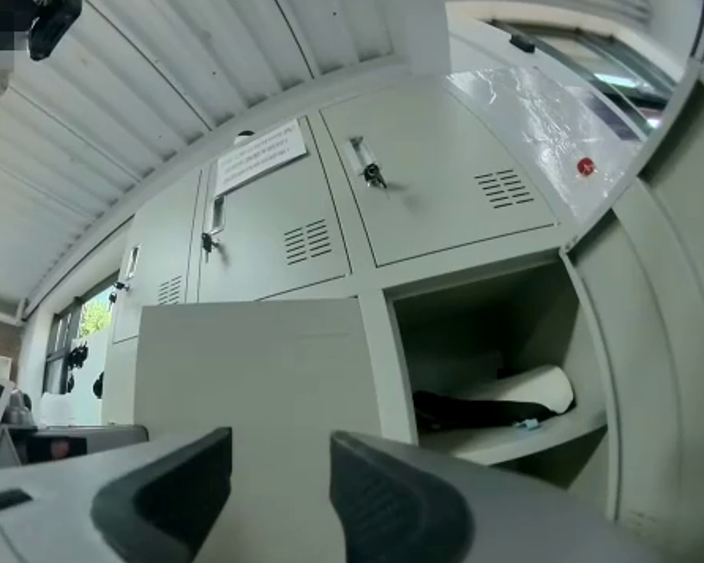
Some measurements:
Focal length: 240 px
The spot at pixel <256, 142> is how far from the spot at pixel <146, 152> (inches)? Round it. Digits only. 57
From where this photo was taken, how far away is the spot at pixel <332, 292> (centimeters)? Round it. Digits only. 31
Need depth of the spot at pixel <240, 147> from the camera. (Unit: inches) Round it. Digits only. 20
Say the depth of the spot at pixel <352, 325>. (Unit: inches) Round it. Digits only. 11
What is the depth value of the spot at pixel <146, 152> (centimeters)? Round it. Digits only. 118
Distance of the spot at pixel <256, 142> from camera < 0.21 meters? no
